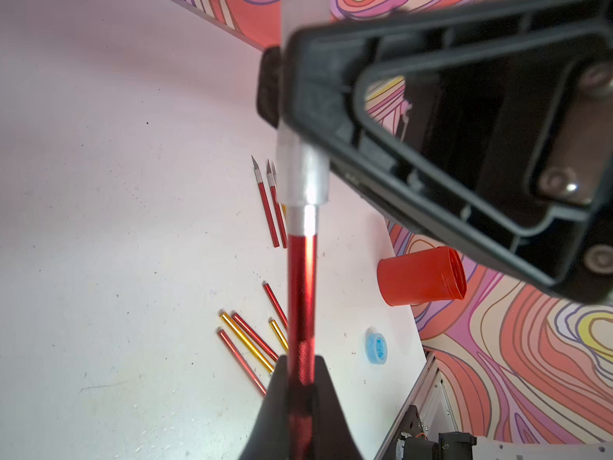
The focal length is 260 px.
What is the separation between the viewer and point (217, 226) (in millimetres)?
317

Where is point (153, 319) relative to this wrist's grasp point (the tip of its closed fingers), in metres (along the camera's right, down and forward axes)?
(-0.142, 0.031, 0.144)

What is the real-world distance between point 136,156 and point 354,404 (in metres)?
0.450

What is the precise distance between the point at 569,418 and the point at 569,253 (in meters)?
0.782

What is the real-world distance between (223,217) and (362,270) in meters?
0.332

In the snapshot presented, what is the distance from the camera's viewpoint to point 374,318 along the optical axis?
0.538 metres

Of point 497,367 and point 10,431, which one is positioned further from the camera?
point 497,367

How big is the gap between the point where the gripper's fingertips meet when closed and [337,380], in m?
0.359

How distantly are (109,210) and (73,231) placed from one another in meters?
0.033

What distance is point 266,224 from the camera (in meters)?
0.380

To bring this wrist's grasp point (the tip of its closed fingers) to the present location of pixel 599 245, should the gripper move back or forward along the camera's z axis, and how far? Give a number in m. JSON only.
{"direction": "back", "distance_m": 0.027}

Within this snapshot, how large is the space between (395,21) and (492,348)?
78.4 cm

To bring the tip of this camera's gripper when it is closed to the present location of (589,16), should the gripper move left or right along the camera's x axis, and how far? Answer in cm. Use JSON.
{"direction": "right", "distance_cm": 6.3}

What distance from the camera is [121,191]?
0.806 ft

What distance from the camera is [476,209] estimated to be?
0.066 m

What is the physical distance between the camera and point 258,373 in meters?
0.306

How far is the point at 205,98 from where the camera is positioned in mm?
355

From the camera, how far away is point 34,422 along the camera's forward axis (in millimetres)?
170

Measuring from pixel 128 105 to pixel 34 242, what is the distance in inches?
6.25

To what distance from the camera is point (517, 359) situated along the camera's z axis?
609mm

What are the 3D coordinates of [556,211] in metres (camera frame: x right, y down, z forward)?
(0.063, -0.004, 0.067)

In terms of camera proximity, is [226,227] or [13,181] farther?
[226,227]

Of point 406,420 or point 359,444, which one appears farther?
point 406,420

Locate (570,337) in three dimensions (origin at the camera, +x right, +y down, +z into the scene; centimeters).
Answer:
(53.9, 20.5, 55.0)

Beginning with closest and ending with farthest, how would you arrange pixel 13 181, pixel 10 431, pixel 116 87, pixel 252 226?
pixel 10 431
pixel 13 181
pixel 116 87
pixel 252 226

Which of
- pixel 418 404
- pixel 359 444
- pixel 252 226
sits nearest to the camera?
pixel 252 226

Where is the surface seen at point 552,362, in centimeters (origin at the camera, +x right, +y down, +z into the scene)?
(52.3, 26.4, 57.2)
